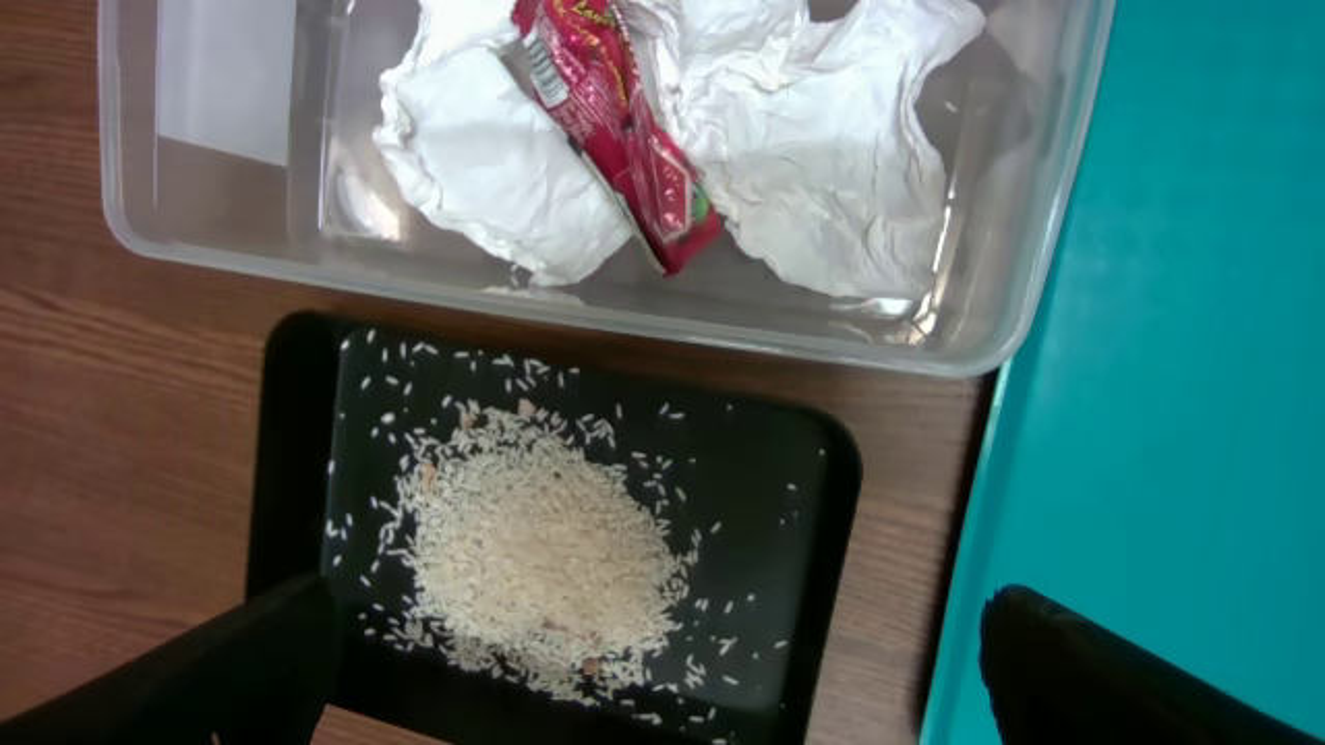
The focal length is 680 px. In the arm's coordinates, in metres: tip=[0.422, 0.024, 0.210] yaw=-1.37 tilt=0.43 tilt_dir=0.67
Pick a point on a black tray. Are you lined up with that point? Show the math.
Black tray: pixel (760, 445)
Where the gripper would land: (755, 414)
Error right in the image ≈ 0.003 m
Error up in the image ≈ -0.015 m
Image right, in the arm's axes = (cos(yaw), sin(yaw)) = (cos(-1.37), sin(-1.37)) = (0.199, -0.980)
Image up, in the arm's axes = (-sin(yaw), cos(yaw)) = (0.980, 0.199)
Move = error right * image right + error up * image up = 0.003 * (0.199, -0.980) + (-0.015) * (0.980, 0.199) = (-0.014, -0.006) m
New position = tip + move = (0.422, 0.024) + (-0.014, -0.006) = (0.408, 0.018) m
Distance to move = sqrt((-0.014)^2 + (-0.006)^2) = 0.015 m
Lined up (within 0.02 m)? 0.015 < 0.02, so yes
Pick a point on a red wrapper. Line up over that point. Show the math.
Red wrapper: pixel (576, 44)
Where the gripper would land: (755, 414)
Error right in the image ≈ -0.072 m
Error up in the image ≈ 0.150 m
Image right, in the arm's axes = (cos(yaw), sin(yaw)) = (cos(-1.37), sin(-1.37)) = (0.199, -0.980)
Image up, in the arm's axes = (-sin(yaw), cos(yaw)) = (0.980, 0.199)
Move = error right * image right + error up * image up = -0.072 * (0.199, -0.980) + 0.150 * (0.980, 0.199) = (0.133, 0.100) m
New position = tip + move = (0.422, 0.024) + (0.133, 0.100) = (0.555, 0.124) m
Distance to move = sqrt(0.133^2 + 0.100^2) = 0.166 m
Lined up to begin with (within 0.02 m)? 0.166 >= 0.02, so no
